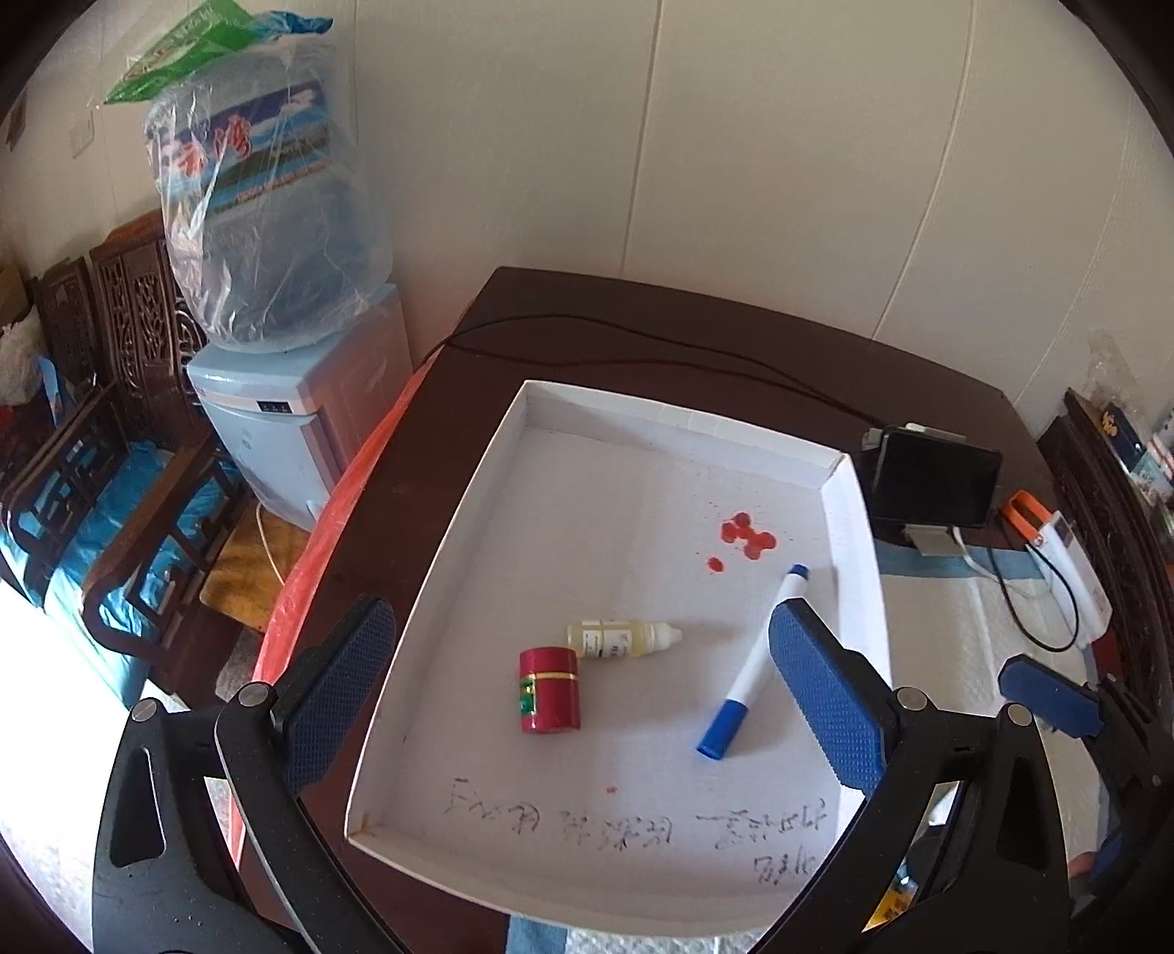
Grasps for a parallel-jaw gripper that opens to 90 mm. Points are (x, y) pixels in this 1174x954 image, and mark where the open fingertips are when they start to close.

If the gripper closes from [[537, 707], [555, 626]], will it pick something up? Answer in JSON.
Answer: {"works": false, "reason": "finger_hits_object"}

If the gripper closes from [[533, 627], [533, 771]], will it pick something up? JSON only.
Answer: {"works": true}

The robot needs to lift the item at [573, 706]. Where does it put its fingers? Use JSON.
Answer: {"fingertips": [[500, 696], [599, 696]]}

